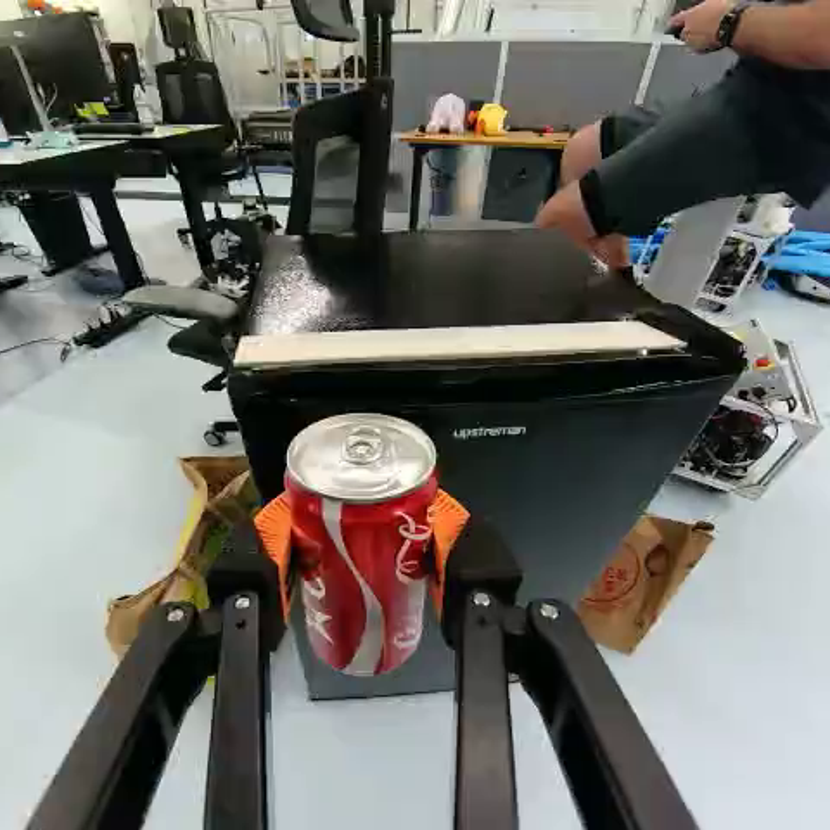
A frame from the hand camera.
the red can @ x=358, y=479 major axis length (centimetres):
11.4
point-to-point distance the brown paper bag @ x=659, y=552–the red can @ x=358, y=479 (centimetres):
97.2
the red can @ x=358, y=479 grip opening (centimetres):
5.0
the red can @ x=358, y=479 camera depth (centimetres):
14.2
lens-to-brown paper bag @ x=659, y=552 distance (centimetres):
85.6
